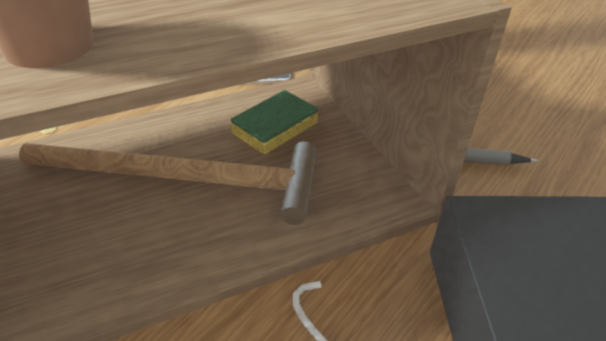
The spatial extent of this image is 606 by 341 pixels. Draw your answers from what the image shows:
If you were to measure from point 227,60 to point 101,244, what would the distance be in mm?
276

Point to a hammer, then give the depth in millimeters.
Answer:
(191,170), 564 millimeters

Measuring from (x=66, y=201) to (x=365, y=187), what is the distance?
337 millimetres

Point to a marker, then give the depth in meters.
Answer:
(495, 157), 0.627 meters

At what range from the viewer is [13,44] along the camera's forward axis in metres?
0.308

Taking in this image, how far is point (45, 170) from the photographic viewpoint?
1.933 feet

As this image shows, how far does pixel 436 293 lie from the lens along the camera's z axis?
49.1cm

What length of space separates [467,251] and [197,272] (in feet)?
0.816

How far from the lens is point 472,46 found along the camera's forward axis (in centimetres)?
43.7

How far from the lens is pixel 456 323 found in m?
0.444

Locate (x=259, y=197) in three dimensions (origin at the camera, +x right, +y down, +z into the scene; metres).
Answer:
(-0.049, 0.031, 0.564)

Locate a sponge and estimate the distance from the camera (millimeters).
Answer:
[274,121], 633 millimeters

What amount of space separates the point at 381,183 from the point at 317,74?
0.226 m

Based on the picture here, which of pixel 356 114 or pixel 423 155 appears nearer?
pixel 423 155

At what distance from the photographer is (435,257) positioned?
0.508 metres

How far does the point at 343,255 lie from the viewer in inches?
20.52

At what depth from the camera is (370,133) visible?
0.640 metres

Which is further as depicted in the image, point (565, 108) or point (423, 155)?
point (565, 108)

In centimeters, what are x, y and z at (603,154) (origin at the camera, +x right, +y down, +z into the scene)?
(38.5, -2.1, 66.0)

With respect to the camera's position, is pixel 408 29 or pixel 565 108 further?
pixel 565 108
